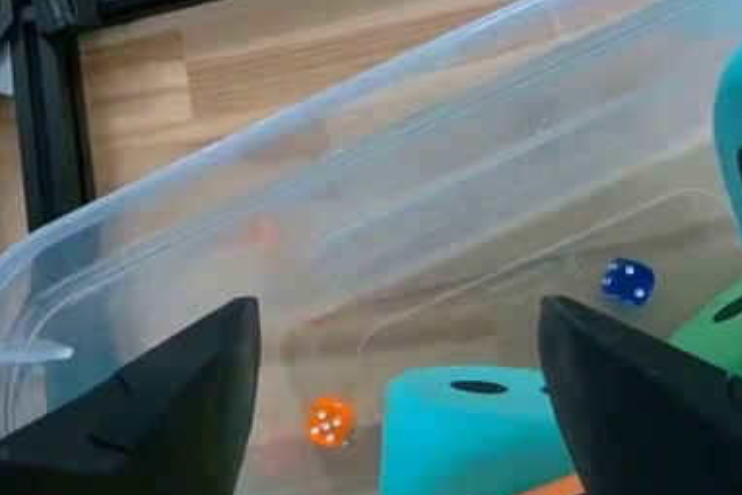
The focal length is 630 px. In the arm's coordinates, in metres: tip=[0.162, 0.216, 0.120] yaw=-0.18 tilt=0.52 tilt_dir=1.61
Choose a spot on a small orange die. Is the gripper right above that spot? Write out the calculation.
Small orange die: at (331, 420)
Going straight down, the gripper lands at: (419, 314)
Offset right in the image ~ -0.034 m
Offset up in the image ~ -0.041 m
Image right, in the arm's axes = (cos(yaw), sin(yaw)) = (cos(-0.18), sin(-0.18)) = (0.984, -0.179)
Image up, in the arm's axes = (-sin(yaw), cos(yaw)) = (0.179, 0.984)
Move = offset right * image right + offset up * image up = -0.034 * (0.984, -0.179) + (-0.041) * (0.179, 0.984) = (-0.041, -0.034) m
Goal = tip + move = (0.162, 0.216) + (-0.041, -0.034) = (0.121, 0.182) m
Distance to move = sqrt((-0.041)**2 + (-0.034)**2) = 0.053 m
Lined up (within 0.02 m)? 0.053 >= 0.02, so no
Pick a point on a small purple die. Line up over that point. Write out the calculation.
Small purple die: at (628, 280)
Going straight down, the gripper lands at: (419, 314)
Offset right in the image ~ 0.076 m
Offset up in the image ~ 0.012 m
Image right, in the arm's axes = (cos(yaw), sin(yaw)) = (cos(-0.18), sin(-0.18)) = (0.984, -0.179)
Image up, in the arm's axes = (-sin(yaw), cos(yaw)) = (0.179, 0.984)
Move = offset right * image right + offset up * image up = 0.076 * (0.984, -0.179) + 0.012 * (0.179, 0.984) = (0.077, -0.002) m
Goal = tip + move = (0.162, 0.216) + (0.077, -0.002) = (0.239, 0.214) m
Distance to move = sqrt(0.077**2 + (-0.002)**2) = 0.077 m
Lined up before moving (within 0.02 m)? 0.077 >= 0.02, so no
